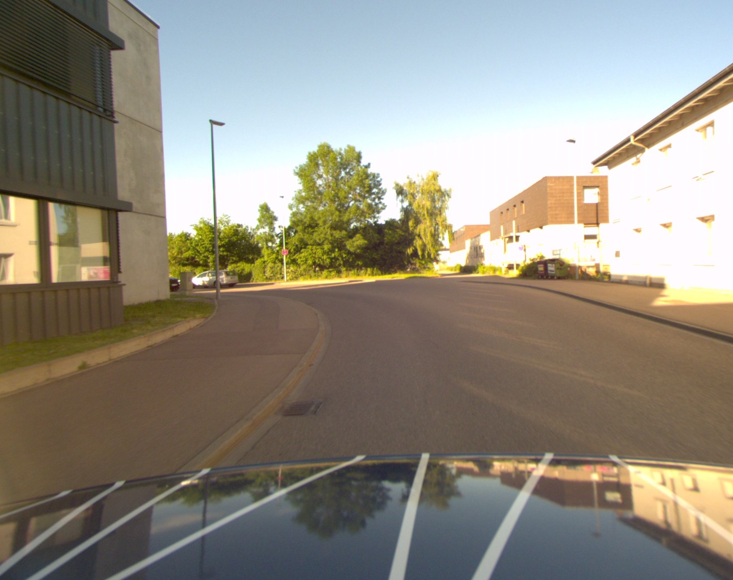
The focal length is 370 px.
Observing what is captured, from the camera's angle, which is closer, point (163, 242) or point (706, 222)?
point (706, 222)

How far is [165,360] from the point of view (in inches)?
288

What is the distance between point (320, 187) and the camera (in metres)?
36.7

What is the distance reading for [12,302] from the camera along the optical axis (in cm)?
711

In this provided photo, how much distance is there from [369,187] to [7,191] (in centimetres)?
3227

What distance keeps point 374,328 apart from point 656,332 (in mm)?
6665

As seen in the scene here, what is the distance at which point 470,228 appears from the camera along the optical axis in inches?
2436

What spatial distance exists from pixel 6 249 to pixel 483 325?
9.37 metres

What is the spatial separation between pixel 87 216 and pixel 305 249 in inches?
1223

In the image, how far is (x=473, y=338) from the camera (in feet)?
26.5

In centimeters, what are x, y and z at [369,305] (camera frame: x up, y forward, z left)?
(-62, 1547, -27)

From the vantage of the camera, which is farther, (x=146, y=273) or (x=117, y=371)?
(x=146, y=273)

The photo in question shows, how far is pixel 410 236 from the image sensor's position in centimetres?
4294

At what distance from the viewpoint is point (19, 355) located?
23.4ft

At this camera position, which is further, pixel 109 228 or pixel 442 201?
pixel 442 201

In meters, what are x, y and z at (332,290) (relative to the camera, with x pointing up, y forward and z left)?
(-0.01, 24.45, 1.91)

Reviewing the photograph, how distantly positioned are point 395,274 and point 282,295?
16987mm

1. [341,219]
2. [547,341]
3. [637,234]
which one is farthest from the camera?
[341,219]

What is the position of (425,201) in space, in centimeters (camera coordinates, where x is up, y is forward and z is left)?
(1033, 4182, -721)

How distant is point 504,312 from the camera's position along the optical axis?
450 inches

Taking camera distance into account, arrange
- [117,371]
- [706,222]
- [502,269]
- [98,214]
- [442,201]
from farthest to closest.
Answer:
[442,201] > [502,269] > [706,222] > [98,214] > [117,371]

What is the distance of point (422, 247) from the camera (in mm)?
41345

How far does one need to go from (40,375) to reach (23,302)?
2262 mm
